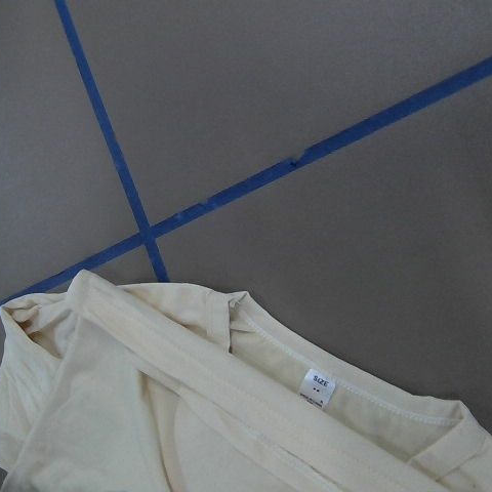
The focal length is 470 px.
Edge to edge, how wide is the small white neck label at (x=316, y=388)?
About 2.1 cm.

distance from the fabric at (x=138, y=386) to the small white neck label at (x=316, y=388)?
About 13.9 cm.

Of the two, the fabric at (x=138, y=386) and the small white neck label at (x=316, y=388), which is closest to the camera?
The small white neck label.

